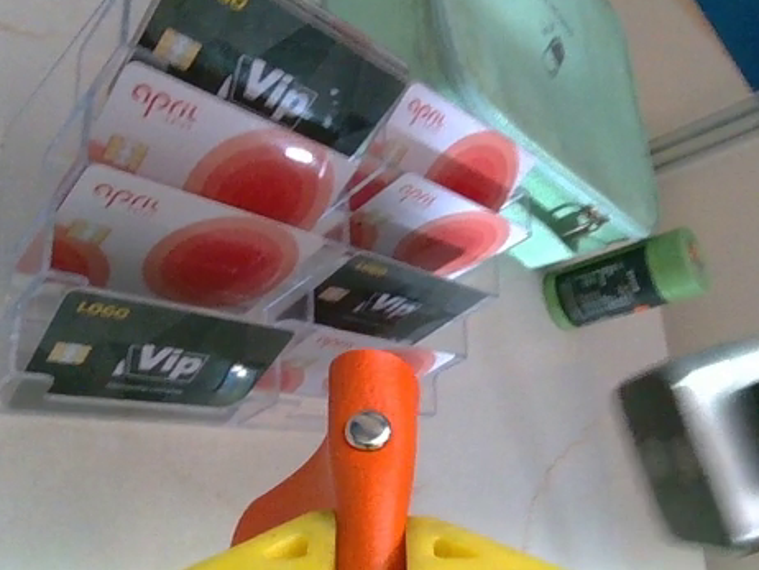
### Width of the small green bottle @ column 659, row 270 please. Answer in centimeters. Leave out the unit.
4.6

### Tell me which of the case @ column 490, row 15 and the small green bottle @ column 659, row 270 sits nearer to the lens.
case

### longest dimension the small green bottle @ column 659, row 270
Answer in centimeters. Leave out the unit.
11.1

